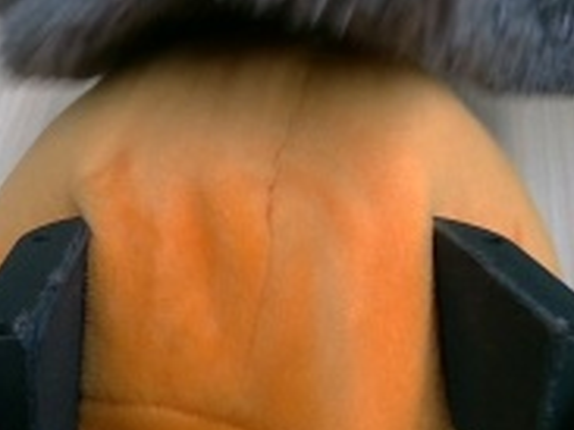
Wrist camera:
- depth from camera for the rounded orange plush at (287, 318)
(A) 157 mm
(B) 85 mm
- B
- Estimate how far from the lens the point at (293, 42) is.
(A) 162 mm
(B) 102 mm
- B
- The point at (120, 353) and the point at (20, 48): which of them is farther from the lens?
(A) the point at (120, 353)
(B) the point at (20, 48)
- B
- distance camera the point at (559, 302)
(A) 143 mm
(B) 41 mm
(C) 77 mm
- C
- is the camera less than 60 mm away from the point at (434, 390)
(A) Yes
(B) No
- B
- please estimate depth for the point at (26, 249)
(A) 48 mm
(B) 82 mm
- B
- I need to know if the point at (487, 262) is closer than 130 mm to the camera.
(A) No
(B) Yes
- B
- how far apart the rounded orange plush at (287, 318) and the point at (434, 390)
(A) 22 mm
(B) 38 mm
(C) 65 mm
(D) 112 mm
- A
